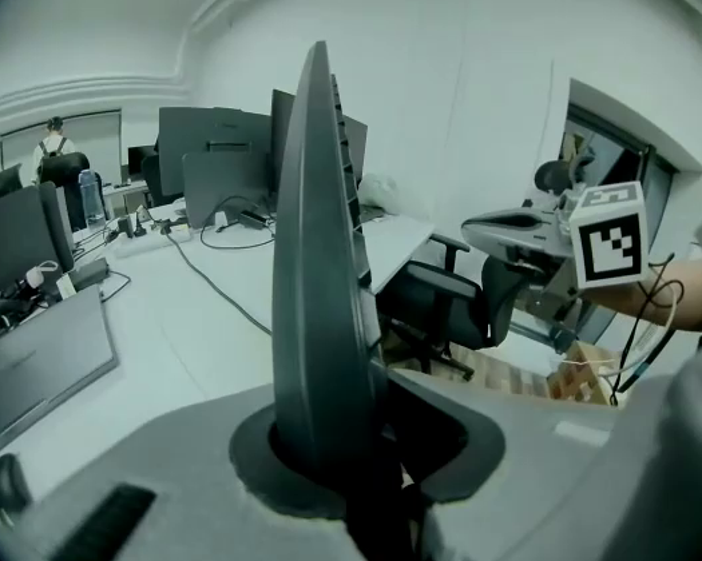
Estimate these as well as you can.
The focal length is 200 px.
depth reading for the keyboard located at (317, 270) ... 82 mm
the point at (218, 351) camera depth ... 251 mm
line length the point at (379, 132) to the point at (448, 98) ... 470 mm
nearer to lens (the point at (448, 98) / the point at (379, 132)) ... the point at (448, 98)
measured depth of the point at (258, 273) ... 432 mm
the point at (314, 283) depth estimate ... 80 mm
